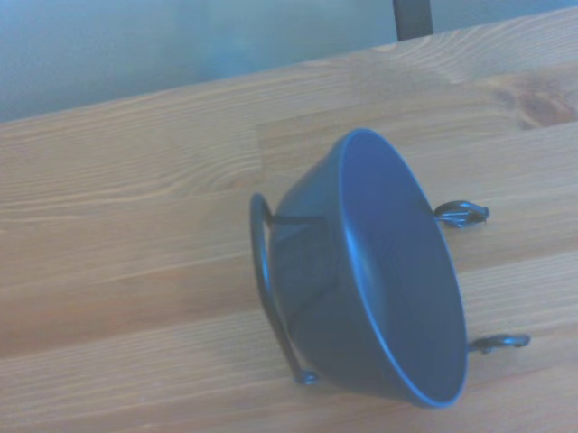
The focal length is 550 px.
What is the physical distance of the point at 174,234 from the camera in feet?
1.140

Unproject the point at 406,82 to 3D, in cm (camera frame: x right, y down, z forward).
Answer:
(7.9, -9.1, 37.1)

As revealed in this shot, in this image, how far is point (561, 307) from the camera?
30.4 cm

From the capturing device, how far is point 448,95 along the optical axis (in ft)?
1.192

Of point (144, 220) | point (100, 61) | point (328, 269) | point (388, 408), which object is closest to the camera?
point (328, 269)

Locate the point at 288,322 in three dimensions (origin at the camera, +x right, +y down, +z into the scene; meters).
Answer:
(0.000, 0.041, 0.220)

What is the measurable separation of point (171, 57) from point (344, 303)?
25.47 inches

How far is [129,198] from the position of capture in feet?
1.185

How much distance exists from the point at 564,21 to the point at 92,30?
1.807 ft

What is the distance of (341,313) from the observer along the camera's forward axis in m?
0.198

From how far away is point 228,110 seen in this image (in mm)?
379

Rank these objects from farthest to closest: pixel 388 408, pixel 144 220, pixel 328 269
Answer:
pixel 144 220 → pixel 388 408 → pixel 328 269

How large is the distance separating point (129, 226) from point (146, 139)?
6.4 centimetres

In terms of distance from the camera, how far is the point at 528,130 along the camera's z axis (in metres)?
0.347

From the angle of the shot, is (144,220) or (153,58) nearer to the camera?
(144,220)

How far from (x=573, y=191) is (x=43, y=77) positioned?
68.4 cm

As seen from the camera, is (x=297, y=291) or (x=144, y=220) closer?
(x=297, y=291)

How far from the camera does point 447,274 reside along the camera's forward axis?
0.299m

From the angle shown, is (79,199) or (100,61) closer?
(79,199)

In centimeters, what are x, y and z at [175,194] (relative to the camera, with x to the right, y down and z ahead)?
(-7.2, -1.6, 35.9)

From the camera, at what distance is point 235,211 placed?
349 millimetres

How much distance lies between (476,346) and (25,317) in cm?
26.0

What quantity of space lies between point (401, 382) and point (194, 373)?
0.482 ft
